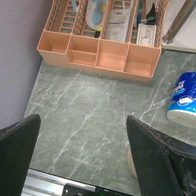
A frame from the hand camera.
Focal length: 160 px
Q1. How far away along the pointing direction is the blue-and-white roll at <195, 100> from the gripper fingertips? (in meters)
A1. 0.148

